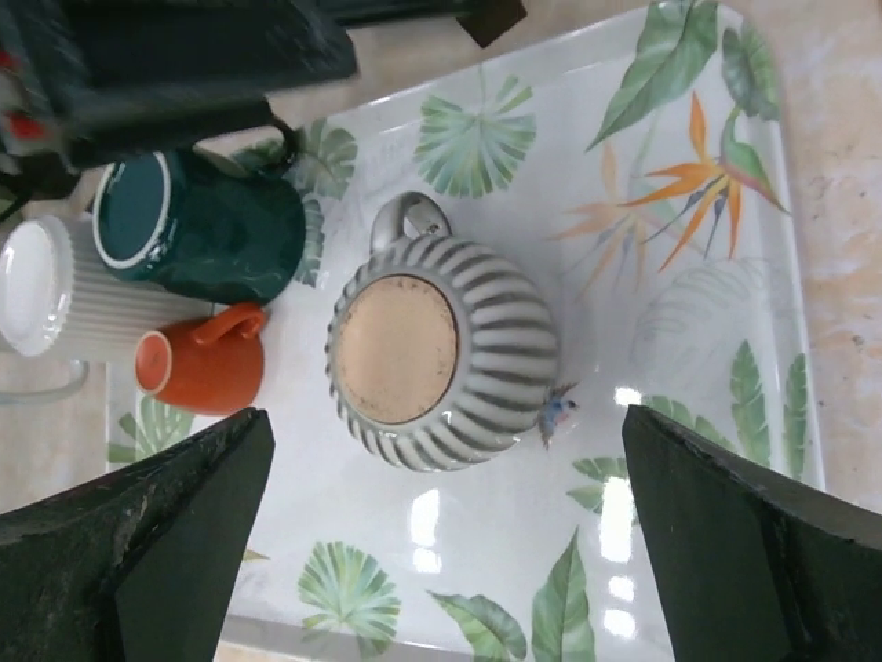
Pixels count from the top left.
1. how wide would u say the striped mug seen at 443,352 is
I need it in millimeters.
My estimate is 94 millimeters.
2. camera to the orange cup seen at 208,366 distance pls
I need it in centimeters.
It's about 34.6 centimeters away.
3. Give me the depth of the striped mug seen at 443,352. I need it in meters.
I'd say 0.223 meters.
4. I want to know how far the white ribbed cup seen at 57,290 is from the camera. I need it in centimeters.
I'd say 32.5 centimeters.
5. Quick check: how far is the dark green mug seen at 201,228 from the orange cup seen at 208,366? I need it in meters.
That's roughly 0.084 meters.
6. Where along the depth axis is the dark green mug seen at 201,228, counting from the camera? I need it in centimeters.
I'd say 30.7 centimeters.
